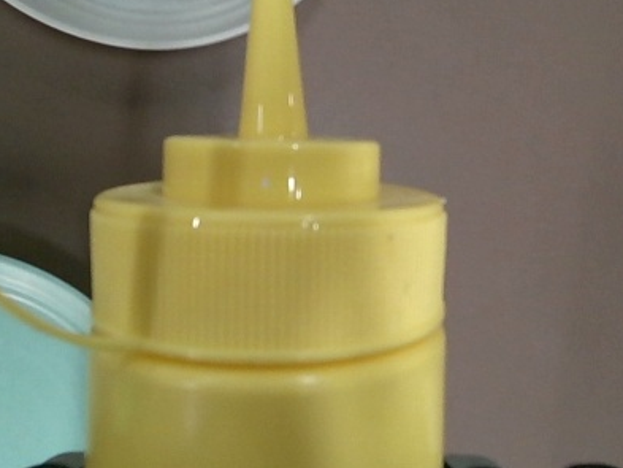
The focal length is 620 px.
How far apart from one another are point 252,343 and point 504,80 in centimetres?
28.6

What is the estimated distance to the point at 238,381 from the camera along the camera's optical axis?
0.262 feet

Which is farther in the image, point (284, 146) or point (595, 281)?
point (595, 281)

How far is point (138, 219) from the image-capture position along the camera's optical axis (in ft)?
0.272

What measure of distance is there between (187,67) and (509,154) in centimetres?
17.5

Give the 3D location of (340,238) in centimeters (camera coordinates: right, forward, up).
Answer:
(0.4, 8.1, -0.1)

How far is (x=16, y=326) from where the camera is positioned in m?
0.268

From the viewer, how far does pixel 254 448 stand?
0.080 metres

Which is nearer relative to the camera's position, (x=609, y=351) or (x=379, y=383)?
(x=379, y=383)

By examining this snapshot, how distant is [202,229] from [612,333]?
0.341 m

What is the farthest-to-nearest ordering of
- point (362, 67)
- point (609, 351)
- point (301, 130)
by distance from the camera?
point (609, 351), point (362, 67), point (301, 130)

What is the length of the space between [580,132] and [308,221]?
0.305 metres

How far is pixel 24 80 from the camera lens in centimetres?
27.0

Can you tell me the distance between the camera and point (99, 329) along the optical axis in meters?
0.089

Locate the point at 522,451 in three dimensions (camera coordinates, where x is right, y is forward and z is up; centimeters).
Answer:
(11.9, 35.0, -12.2)

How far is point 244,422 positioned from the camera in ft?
0.262

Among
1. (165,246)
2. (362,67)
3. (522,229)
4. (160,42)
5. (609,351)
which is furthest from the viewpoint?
(609,351)

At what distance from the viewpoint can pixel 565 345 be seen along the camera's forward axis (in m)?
0.349

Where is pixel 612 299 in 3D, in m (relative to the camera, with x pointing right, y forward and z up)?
(0.175, 0.354, -0.038)

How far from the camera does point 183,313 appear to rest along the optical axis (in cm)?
8.1

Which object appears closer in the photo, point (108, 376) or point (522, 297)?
point (108, 376)

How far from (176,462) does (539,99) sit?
304 millimetres

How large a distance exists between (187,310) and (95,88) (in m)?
0.226
